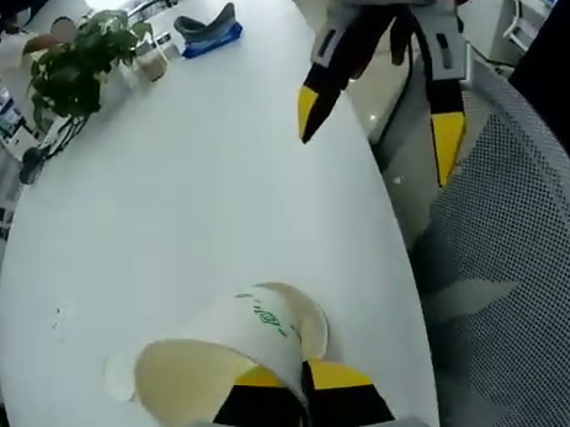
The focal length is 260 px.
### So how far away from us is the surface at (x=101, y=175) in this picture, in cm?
45.9 centimeters

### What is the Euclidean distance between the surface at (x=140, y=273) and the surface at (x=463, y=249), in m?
0.411 meters

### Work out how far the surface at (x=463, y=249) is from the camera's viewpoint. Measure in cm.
23.1 centimeters

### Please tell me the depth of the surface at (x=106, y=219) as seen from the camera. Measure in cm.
39.2 centimeters

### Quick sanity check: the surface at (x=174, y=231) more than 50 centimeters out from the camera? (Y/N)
N

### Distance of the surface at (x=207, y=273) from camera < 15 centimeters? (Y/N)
N

